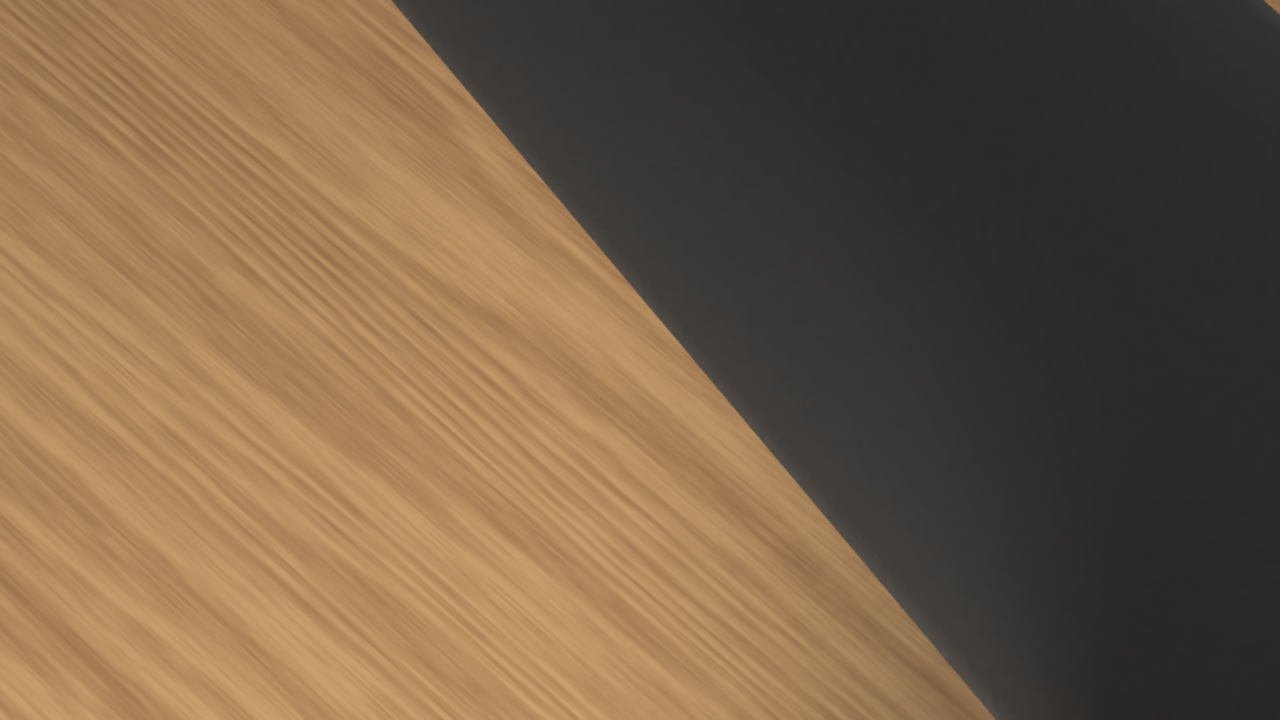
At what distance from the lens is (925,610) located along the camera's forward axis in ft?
0.976

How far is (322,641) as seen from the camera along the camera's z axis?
0.809 metres

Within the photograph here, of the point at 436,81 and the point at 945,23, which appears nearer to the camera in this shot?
the point at 945,23

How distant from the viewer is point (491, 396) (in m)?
0.843

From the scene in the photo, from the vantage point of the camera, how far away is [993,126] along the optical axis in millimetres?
292

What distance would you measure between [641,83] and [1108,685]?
0.264 ft

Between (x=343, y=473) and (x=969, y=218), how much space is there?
0.554 meters

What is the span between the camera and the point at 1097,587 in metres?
0.274

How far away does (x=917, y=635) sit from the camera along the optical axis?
81.0cm

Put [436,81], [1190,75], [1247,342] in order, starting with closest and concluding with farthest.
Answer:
[1247,342], [1190,75], [436,81]

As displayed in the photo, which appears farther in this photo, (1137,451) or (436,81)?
(436,81)

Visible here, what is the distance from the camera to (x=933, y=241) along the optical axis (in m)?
0.290

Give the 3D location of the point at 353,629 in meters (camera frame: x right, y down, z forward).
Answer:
(-0.070, 0.066, 0.810)

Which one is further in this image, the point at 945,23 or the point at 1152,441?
the point at 945,23

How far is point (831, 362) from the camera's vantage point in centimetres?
29.8

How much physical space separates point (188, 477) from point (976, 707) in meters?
0.205

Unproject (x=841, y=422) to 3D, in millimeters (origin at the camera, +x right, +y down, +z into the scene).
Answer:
(18, 6, 300)

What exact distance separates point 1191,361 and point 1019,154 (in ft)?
0.089

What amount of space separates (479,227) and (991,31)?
0.575 m

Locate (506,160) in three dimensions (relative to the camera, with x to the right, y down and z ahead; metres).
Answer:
(-0.036, -0.053, 0.878)

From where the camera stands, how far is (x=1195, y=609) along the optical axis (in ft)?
0.875

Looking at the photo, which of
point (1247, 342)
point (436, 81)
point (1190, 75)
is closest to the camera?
point (1247, 342)

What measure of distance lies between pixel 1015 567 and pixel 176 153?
62.2 centimetres
